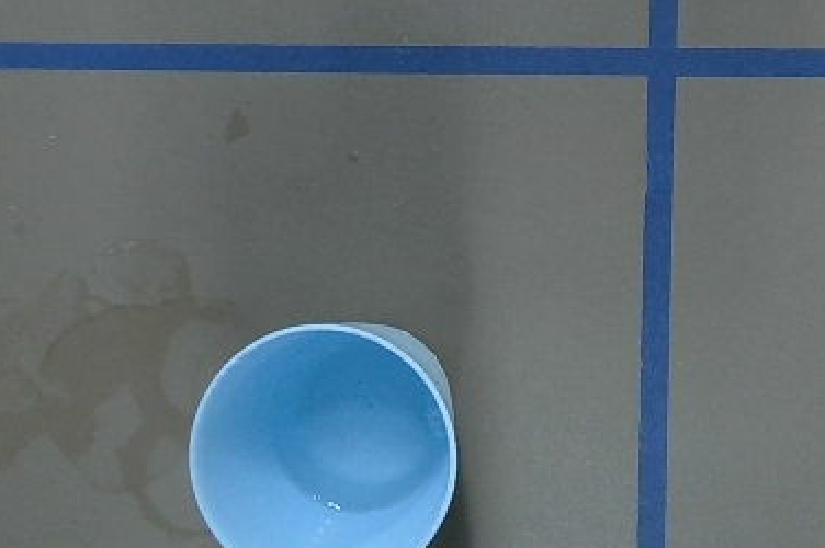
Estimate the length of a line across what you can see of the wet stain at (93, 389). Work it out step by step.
Real span ≈ 8.6 cm
Edge pixels: (81, 473), (115, 248)
Span in the image = √((115 - 81)² + (473 - 248)²) = 228 px
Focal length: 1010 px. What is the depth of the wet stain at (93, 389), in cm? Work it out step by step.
Distance from the camera = focal length · real span / span in the image = 1010 · 8.6 / 228 = 38.1 cm
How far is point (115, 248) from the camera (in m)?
0.379
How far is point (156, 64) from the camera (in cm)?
37.8
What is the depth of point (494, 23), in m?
0.368
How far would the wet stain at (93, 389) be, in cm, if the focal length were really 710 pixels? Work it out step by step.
Distance from the camera = focal length · real span / span in the image = 710 · 8.6 / 228 = 26.8 cm
